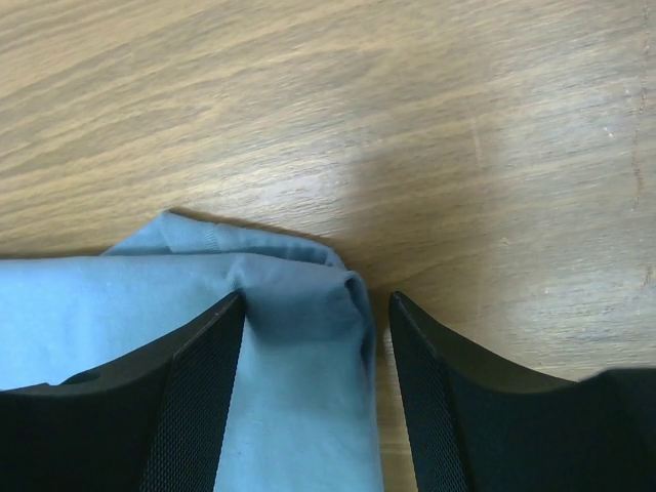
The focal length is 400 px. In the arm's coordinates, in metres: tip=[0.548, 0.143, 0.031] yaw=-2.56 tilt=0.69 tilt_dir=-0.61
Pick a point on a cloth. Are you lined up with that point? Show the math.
Cloth: pixel (301, 433)
Going straight down, the gripper lands at: (314, 301)
Offset right in the image ≈ -0.004 m
Offset up in the image ≈ -0.051 m
Image right, in the arm's axes = (cos(yaw), sin(yaw)) = (cos(-2.56), sin(-2.56)) = (-0.836, -0.549)
Image up, in the arm's axes = (-sin(yaw), cos(yaw)) = (0.549, -0.836)
Move = offset right · image right + offset up · image up = -0.004 · (-0.836, -0.549) + (-0.051) · (0.549, -0.836) = (-0.025, 0.045) m
Goal = tip + move = (0.548, 0.143) + (-0.025, 0.045) = (0.523, 0.188) m
Distance to move = √((-0.025)² + 0.045²) = 0.051 m
Lined up (within 0.02 m)? 0.051 ≥ 0.02, so no
